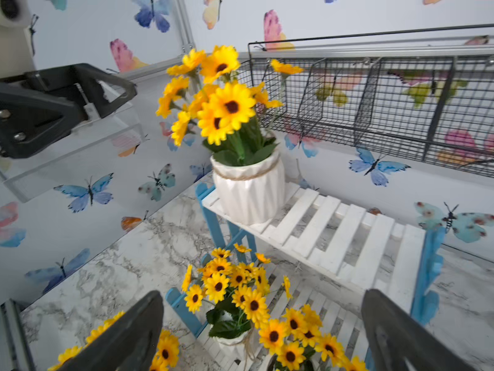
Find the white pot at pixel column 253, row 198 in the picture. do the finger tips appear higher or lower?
lower

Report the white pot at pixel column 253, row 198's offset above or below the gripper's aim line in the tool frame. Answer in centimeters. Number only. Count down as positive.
3

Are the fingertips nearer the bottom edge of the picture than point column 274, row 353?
no

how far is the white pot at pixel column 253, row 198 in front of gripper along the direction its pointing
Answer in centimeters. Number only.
15

